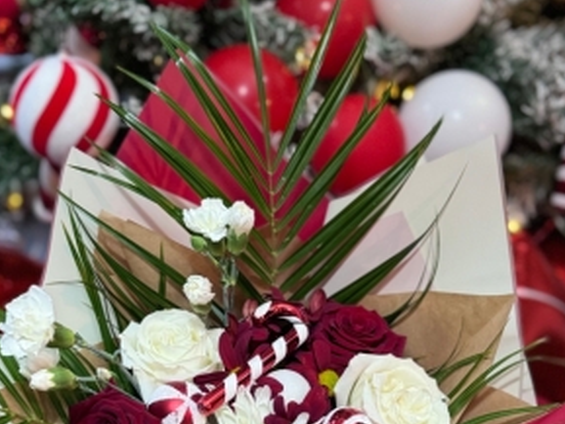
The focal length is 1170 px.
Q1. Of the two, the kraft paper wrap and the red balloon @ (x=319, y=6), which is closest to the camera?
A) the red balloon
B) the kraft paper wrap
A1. B

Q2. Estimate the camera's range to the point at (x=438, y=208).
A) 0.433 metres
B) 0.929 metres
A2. B

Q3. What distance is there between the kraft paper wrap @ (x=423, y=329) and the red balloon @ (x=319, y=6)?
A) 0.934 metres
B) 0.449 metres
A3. B

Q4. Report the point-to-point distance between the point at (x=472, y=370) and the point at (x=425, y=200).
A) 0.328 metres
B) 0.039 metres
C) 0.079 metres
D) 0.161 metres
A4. D

